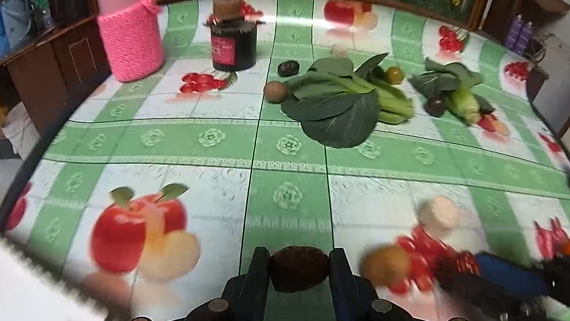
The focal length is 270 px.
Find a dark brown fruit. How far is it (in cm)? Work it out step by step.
Position in the image: (299, 269)
Opposite edges: (294, 245), (304, 290)
Size in pixels = √((304 - 294)² + (290 - 245)²) = 46 px
Actual size ≈ 2.1 cm
Distance from the camera = focal length · actual size / size in pixels = 270 · 2.1 / 46 = 12.3 cm
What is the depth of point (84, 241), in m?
0.146
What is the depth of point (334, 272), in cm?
10.1
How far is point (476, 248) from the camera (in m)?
0.175
